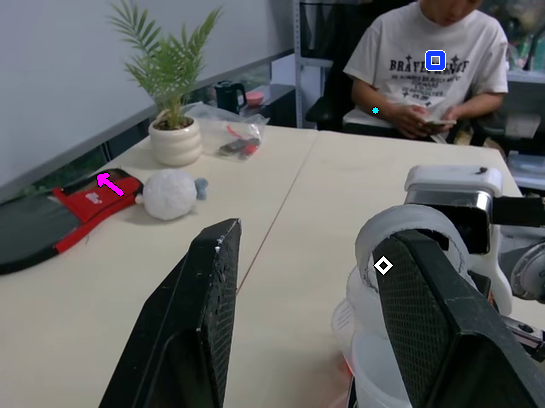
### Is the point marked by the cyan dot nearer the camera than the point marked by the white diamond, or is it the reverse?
the point marked by the white diamond

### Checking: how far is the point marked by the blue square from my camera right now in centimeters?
Estimated at 114.9 cm.

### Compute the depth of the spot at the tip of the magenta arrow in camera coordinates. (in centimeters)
Depth: 59.4 cm.

